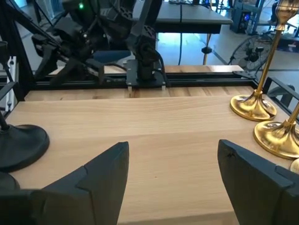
Say whether the black holder at column 12, row 147 is less than 10 inches from the pincer tips.

yes

Camera view: the gold holders at column 283, row 137 left or right of the gripper?

right

Along the approach axis, how far is the gold holders at column 283, row 137 ahead of the jaws?

roughly 4.8 inches

